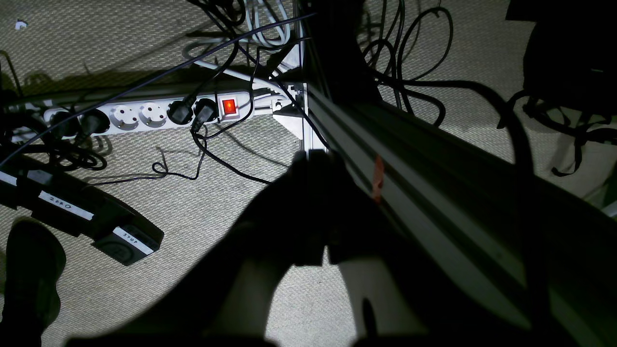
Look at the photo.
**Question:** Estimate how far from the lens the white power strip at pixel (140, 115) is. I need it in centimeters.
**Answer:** Close to 55.9 cm.

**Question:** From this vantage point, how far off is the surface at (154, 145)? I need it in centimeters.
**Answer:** It's roughly 64.2 cm from the lens.

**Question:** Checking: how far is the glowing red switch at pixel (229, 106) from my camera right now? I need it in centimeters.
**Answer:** Roughly 59.9 cm.

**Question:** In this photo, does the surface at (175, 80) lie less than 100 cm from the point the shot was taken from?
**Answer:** Yes.

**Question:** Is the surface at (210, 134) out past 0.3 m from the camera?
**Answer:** Yes.

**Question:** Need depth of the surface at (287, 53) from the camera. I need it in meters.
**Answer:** The camera is 0.580 m from the surface at (287, 53).

